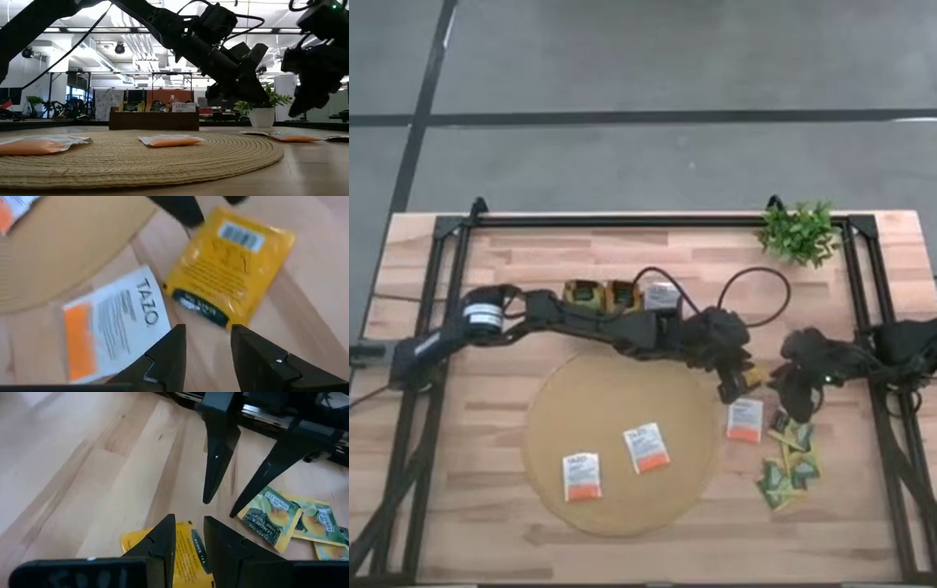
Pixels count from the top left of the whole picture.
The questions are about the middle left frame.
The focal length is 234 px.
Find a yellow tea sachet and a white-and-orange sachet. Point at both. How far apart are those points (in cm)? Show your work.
Yellow tea sachet: at (232, 273), depth ≈ 15.2 cm
White-and-orange sachet: at (113, 330), depth ≈ 16.6 cm
Gap across the image ≈ 9.1 cm
Depth gap = 16.6 - 15.2 = 1.4 cm
Straight-line distance = √(gap across the image² + depth gap²) = √(9.1² + 1.4²) = 9.2 cm
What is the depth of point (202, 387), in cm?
14.2
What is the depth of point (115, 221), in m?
0.197
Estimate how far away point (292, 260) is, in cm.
14.8
